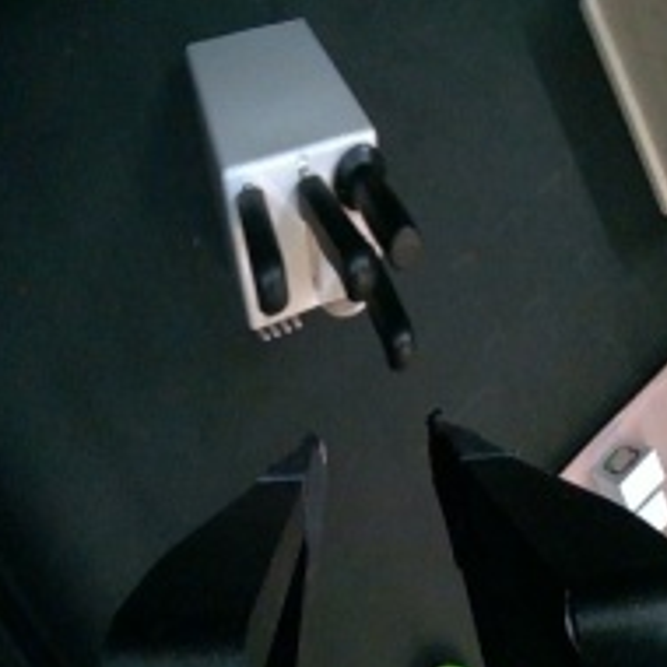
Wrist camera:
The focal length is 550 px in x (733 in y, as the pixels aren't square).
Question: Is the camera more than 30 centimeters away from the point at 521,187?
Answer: Yes

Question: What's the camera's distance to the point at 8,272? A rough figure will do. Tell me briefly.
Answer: The depth is 34 centimeters.

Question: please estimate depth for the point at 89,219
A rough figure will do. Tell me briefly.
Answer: Roughly 34 centimeters.

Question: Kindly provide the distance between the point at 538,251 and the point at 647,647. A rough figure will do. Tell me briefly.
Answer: approx 35 centimeters

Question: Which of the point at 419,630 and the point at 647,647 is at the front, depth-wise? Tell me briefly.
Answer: The point at 647,647 is closest.

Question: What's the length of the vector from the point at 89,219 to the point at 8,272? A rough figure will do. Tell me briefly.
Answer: roughly 5 centimeters

